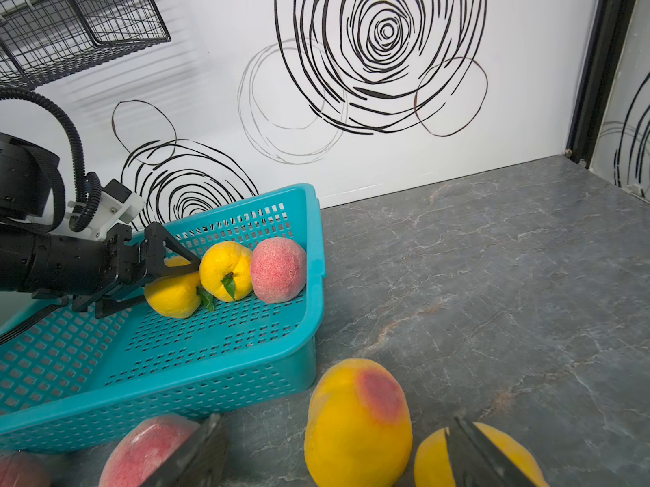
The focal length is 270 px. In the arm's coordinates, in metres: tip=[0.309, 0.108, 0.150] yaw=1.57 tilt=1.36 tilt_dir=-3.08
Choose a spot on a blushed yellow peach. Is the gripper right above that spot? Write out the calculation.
Blushed yellow peach: at (356, 421)
Going straight down, the gripper lands at: (393, 479)
Gap right in the picture ~ -0.015 m
Gap up in the picture ~ 0.022 m
Picture right, in the arm's axes = (cos(yaw), sin(yaw)) = (cos(1.57), sin(1.57)) = (0.001, 1.000)
Picture up, in the arm's axes = (-sin(yaw), cos(yaw)) = (-1.000, 0.001)
Move = gap right * picture right + gap up * picture up = -0.015 * (0.001, 1.000) + 0.022 * (-1.000, 0.001) = (-0.022, -0.015) m
Target = tip + move = (0.309, 0.108) + (-0.022, -0.015) = (0.287, 0.093) m
Length of the move = sqrt((-0.022)**2 + (-0.015)**2) = 0.027 m
Lined up (within 0.02 m)? 0.027 >= 0.02, so no
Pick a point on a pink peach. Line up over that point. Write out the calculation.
Pink peach: at (277, 270)
Going straight down, the gripper lands at: (393, 479)
Gap right in the picture ~ -0.109 m
Gap up in the picture ~ 0.189 m
Picture right, in the arm's axes = (cos(yaw), sin(yaw)) = (cos(1.57), sin(1.57)) = (0.001, 1.000)
Picture up, in the arm's axes = (-sin(yaw), cos(yaw)) = (-1.000, 0.001)
Move = gap right * picture right + gap up * picture up = -0.109 * (0.001, 1.000) + 0.189 * (-1.000, 0.001) = (-0.189, -0.109) m
Target = tip + move = (0.309, 0.108) + (-0.189, -0.109) = (0.120, -0.001) m
Length of the move = sqrt((-0.189)**2 + (-0.109)**2) = 0.218 m
Lined up before moving (within 0.02 m)? 0.218 >= 0.02, so no
